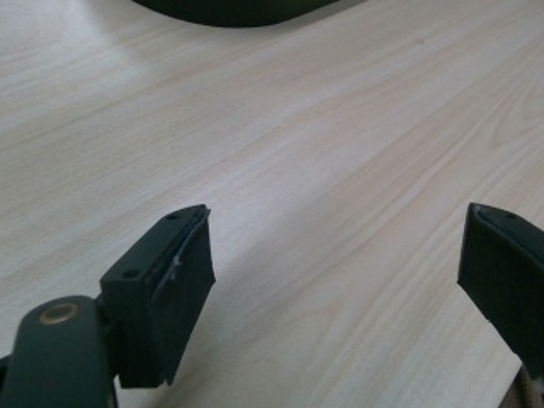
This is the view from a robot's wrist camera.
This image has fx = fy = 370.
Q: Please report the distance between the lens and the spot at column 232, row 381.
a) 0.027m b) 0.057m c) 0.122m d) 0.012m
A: c
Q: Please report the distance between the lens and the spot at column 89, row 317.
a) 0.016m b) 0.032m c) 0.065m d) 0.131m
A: c
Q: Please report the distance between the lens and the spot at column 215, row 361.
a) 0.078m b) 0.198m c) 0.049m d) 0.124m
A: d
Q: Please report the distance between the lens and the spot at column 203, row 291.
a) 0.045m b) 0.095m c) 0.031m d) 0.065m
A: b
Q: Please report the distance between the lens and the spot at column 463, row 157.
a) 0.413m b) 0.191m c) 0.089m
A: b
